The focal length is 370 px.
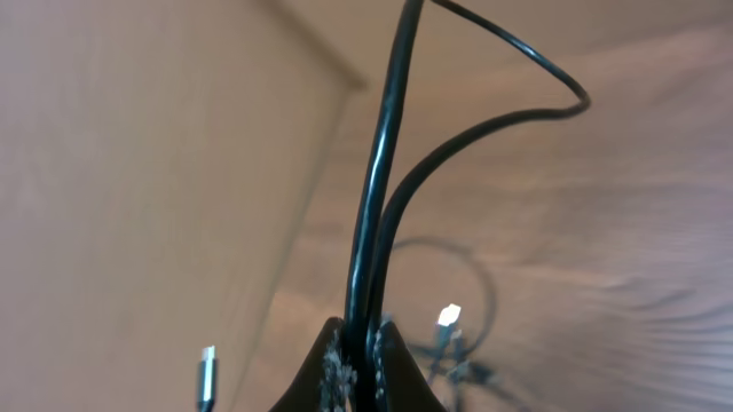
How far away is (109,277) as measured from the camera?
1.644ft

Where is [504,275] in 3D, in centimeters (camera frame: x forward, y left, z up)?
(38.9, -14.3, -7.1)

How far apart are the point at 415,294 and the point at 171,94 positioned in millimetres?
440

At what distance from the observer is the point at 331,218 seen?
1.971 ft

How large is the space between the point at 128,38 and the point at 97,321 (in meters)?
0.383

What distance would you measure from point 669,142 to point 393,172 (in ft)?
1.055

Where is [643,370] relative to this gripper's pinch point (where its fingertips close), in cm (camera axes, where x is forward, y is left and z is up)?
(19.5, -21.8, -9.5)

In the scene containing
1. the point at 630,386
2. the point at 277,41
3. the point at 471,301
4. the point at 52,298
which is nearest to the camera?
the point at 630,386

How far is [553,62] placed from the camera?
17.65 inches

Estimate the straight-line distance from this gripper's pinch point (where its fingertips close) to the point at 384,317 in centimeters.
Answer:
38.3

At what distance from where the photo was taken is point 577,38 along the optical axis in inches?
16.19

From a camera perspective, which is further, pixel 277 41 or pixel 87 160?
pixel 277 41

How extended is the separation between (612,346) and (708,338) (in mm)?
63

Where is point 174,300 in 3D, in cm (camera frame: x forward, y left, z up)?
(55.4, 29.0, -14.0)

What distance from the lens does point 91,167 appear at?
0.481 m

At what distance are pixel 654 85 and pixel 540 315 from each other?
25.5 centimetres

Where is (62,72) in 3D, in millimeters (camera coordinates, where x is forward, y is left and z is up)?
(457, 380, 167)

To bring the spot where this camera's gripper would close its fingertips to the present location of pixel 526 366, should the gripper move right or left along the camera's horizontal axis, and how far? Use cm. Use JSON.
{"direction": "right", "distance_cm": 14.8}

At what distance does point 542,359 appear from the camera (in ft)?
1.102

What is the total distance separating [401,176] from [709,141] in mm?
332

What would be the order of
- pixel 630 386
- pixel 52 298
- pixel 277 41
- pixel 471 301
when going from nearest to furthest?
pixel 630 386 < pixel 471 301 < pixel 52 298 < pixel 277 41

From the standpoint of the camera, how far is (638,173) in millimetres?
345

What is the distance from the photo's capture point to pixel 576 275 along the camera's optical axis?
34.5 cm

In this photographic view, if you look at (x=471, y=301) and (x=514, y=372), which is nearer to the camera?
(x=514, y=372)

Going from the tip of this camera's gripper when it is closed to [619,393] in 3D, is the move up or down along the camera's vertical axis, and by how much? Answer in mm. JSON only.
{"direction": "down", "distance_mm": 115}

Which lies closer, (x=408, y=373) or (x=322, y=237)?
(x=408, y=373)

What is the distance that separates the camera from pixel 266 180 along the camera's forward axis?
62.8 cm
